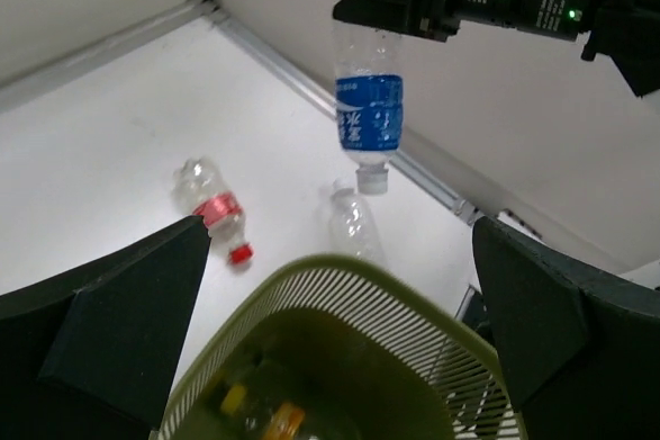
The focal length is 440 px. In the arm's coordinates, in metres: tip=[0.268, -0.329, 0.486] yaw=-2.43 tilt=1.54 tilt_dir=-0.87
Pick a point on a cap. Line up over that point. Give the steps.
Cap: pixel (371, 176)
Going straight down, the gripper lands at: (205, 418)
Gap right in the picture ≈ 0.099 m
Gap up in the picture ≈ 0.187 m
Picture right, in the arm's axes = (cos(yaw), sin(yaw)) = (cos(-2.43), sin(-2.43)) = (-0.757, -0.653)
Picture up, in the arm's axes = (-sin(yaw), cos(yaw)) = (0.653, -0.757)
Move = gap right · picture right + gap up · picture up = 0.099 · (-0.757, -0.653) + 0.187 · (0.653, -0.757) = (0.047, -0.206) m
New position = tip + move = (0.268, -0.329) + (0.047, -0.206) = (0.315, -0.535) m
Distance to move = √(0.047² + (-0.206)²) = 0.211 m
Lined up before moving (within 0.02 m)? 0.211 ≥ 0.02, so no
